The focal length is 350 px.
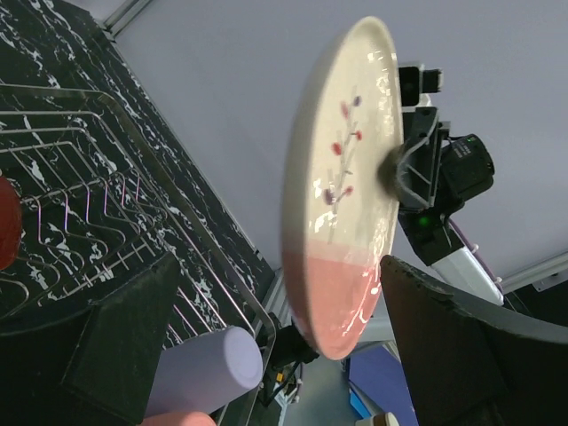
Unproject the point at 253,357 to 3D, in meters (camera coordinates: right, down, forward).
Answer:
(-0.032, 0.141, 0.346)

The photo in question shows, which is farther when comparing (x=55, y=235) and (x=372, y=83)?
(x=55, y=235)

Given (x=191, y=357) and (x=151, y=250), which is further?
(x=151, y=250)

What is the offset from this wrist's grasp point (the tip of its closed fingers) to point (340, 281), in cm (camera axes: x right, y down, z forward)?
(3.6, 2.1, 6.3)

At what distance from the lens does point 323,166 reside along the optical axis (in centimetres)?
17.0

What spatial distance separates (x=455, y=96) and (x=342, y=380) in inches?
28.50

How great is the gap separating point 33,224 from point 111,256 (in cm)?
10.0

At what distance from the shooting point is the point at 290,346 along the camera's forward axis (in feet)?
1.972

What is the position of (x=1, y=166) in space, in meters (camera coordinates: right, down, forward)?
(-0.325, -0.057, 0.392)

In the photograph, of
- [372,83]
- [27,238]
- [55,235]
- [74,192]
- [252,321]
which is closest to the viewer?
[372,83]

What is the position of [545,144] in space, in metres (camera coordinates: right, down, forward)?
(0.566, -0.157, 0.745)

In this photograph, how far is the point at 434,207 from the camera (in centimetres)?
42.7

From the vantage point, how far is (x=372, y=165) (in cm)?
24.6

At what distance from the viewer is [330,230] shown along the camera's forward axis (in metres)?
0.188

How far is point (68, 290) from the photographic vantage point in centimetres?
38.4

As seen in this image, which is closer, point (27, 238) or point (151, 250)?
point (27, 238)

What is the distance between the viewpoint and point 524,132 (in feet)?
2.442

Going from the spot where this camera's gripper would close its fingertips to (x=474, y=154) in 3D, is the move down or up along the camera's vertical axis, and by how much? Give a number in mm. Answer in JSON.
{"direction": "up", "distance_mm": 88}

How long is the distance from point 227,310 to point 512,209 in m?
0.681

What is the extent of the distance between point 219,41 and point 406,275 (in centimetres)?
82.4

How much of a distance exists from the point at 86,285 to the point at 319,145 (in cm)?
37.0

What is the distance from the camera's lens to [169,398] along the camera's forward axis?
32.1 centimetres

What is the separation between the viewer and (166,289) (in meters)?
0.131

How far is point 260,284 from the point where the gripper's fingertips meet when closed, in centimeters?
63.9

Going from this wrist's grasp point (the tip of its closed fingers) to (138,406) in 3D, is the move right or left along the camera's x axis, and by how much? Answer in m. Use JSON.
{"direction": "left", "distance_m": 0.044}

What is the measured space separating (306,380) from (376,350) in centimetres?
43.9

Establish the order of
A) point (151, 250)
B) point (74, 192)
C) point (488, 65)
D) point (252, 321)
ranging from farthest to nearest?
point (488, 65) → point (252, 321) → point (151, 250) → point (74, 192)
